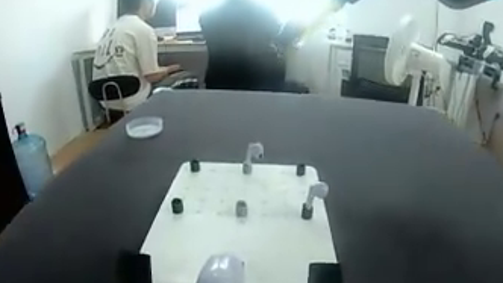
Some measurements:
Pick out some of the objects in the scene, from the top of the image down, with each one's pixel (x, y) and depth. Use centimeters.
- white fan: [405, 58]; 123.3 cm
- black office chair: [367, 79]; 164.8 cm
- black office chair: [118, 88]; 156.1 cm
- blue water bottle: [34, 161]; 139.7 cm

